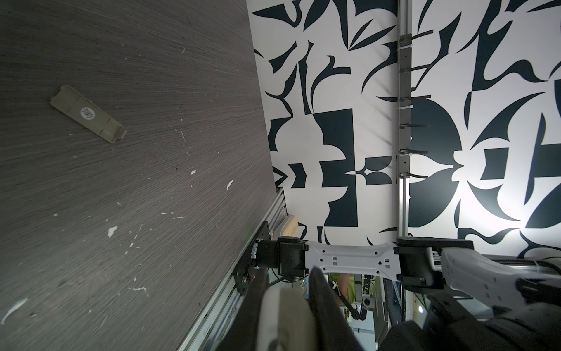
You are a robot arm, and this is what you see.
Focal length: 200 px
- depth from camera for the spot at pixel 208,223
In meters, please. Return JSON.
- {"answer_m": 0.363}
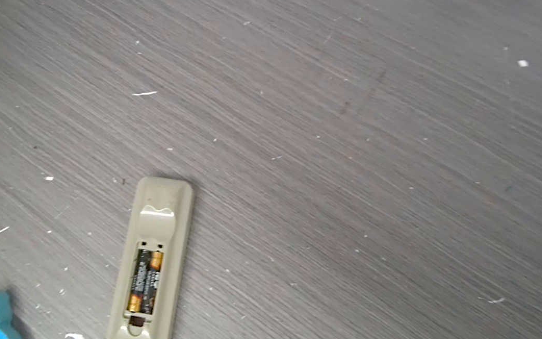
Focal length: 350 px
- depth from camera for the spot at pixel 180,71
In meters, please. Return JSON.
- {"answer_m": 0.345}
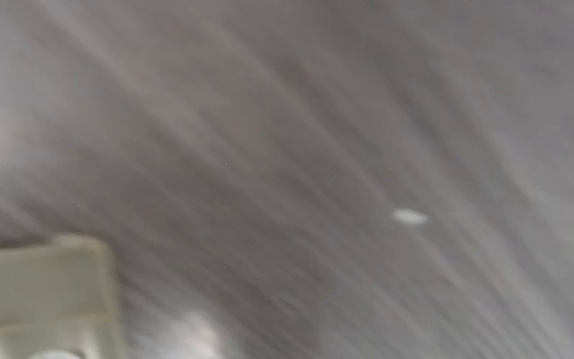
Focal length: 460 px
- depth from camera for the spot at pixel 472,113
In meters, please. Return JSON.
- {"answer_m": 0.078}
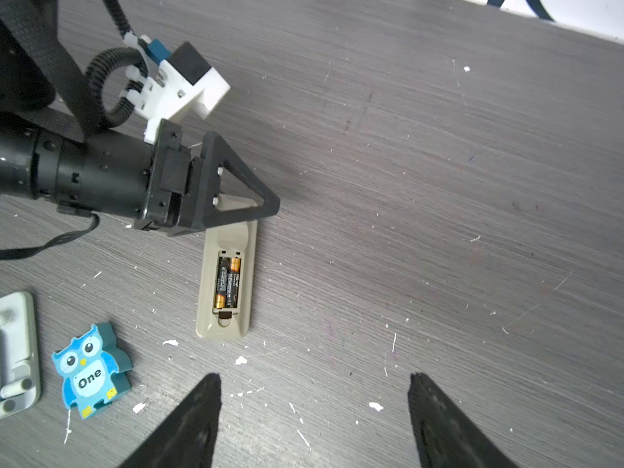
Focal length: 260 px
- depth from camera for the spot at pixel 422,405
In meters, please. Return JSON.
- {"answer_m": 0.081}
